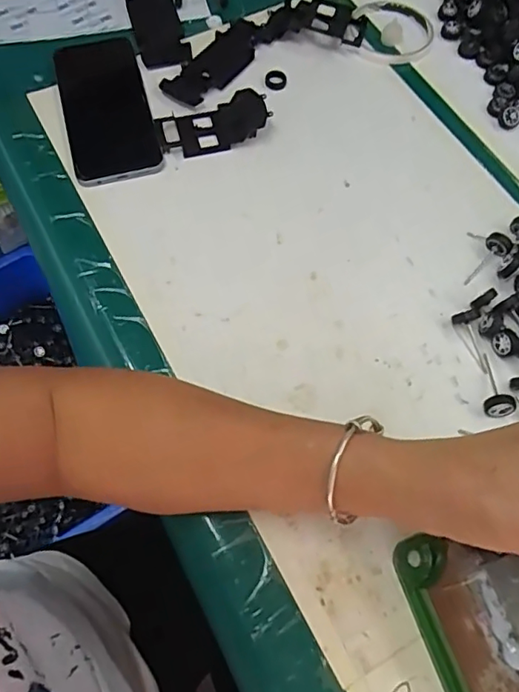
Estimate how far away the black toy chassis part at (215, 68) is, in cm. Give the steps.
Edges: (173, 100), (258, 27)
Physical span ≈ 10.5 cm
Span in the image = √((258 − 173)² + (100 − 27)²) = 112 px
Focal length ≈ 550 px
Depth = focal length × physical span ÷ span in the image = 550 × 10.5 ÷ 112 = 51.6 cm
